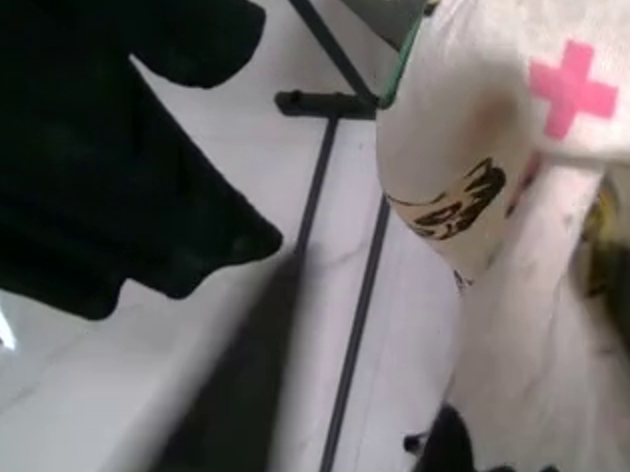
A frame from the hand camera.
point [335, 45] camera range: 1037 millimeters.
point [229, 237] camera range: 769 millimeters.
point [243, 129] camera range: 1349 millimeters.
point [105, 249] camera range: 709 millimeters.
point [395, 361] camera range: 1057 millimeters.
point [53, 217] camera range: 631 millimeters.
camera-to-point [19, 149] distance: 541 millimeters.
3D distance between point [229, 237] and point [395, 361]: 421 millimeters.
